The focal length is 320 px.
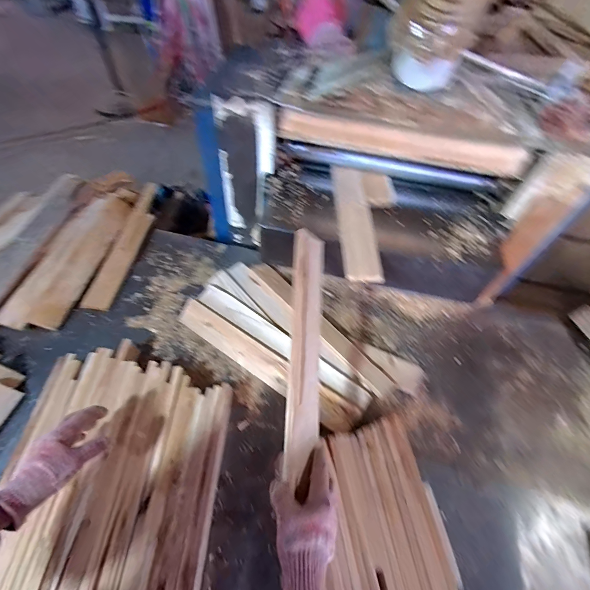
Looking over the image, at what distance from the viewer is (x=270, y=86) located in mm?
702

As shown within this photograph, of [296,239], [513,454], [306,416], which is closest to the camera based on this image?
[306,416]

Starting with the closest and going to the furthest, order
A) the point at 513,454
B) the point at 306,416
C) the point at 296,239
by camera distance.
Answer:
the point at 306,416, the point at 296,239, the point at 513,454

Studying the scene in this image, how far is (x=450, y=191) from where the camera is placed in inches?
31.91

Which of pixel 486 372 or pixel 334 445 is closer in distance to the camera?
pixel 334 445

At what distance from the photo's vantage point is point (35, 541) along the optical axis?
52.7cm

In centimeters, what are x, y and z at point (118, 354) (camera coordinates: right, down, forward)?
(-38.6, 13.0, 70.9)

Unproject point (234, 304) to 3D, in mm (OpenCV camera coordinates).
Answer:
(-160, 24, 852)

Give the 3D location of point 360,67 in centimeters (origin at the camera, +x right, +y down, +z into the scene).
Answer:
(14.1, -49.2, 70.1)

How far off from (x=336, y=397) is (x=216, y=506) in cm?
31.1

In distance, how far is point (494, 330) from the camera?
88.2 cm

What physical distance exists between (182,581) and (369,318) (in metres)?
0.658

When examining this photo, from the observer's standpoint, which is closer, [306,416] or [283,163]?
[306,416]

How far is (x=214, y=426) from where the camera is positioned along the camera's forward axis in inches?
24.69

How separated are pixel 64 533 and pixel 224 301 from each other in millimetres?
527

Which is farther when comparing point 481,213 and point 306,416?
point 481,213

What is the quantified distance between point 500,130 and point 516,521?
0.779 m

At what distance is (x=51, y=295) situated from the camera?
829mm

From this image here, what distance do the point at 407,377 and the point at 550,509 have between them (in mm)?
362

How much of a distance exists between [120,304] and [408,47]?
0.857 m

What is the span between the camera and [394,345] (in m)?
0.849

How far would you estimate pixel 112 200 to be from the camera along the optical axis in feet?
3.448

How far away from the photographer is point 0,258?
89.3 centimetres
